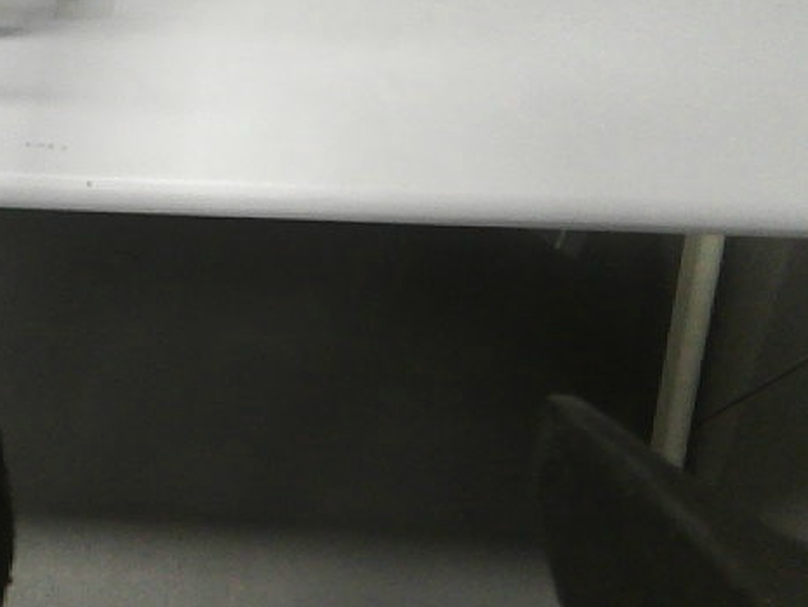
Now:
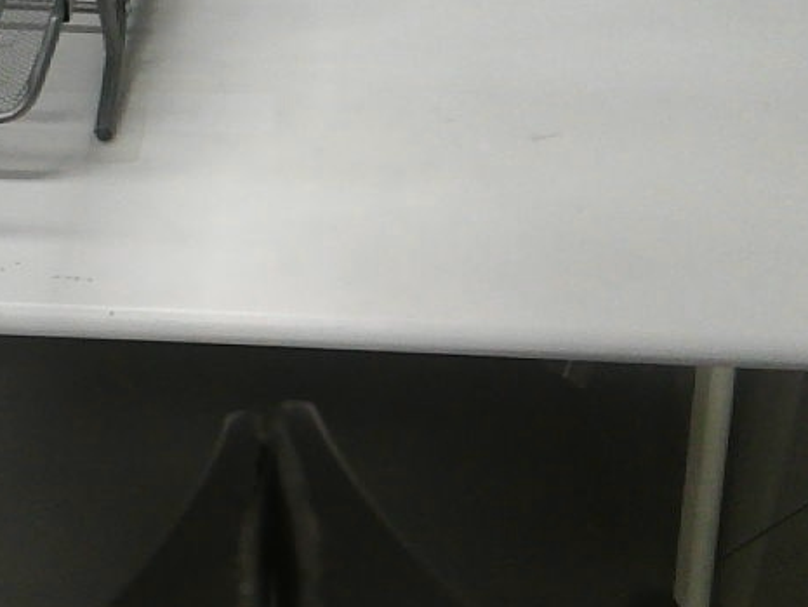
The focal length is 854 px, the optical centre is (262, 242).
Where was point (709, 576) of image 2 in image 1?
[688, 436]
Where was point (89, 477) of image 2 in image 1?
[78, 349]
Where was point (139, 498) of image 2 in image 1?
[129, 368]
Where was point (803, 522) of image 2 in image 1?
[787, 385]
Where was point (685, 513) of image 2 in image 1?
[668, 377]
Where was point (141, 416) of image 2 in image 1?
[128, 289]
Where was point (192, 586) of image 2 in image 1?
on the gripper
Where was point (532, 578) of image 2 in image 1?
[514, 439]
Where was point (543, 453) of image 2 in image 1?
[528, 320]
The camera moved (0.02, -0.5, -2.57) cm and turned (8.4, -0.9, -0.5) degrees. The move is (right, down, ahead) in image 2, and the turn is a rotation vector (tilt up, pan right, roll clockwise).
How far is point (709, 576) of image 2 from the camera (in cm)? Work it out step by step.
In image 1: (688, 436)
Lens distortion: small
Corrected for the turn = (688, 436) rotated by (-8.4, 0.9, 0.5) degrees = (723, 580)
Shift in x = 723 - 709 = 14 px
Pixels from centre = 723 - 262 = 461 px
Depth = (focal length * move right - pixels from centre * move ahead) / shift = (854 * 0.02 - 461 * (-2.57)) / 14 = (17.08 - (-1184.77)) / 14 = 1201.85 / 14 = 85.8 cm
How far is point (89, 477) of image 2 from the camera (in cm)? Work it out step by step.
In image 1: (78, 349)
Lens distortion: small
Corrected for the turn = (78, 349) rotated by (-8.4, 0.9, 0.5) degrees = (85, 477)
Shift in x = 85 - 89 = -4 px, too small to triangulate
Depth ≈ 113.9 cm
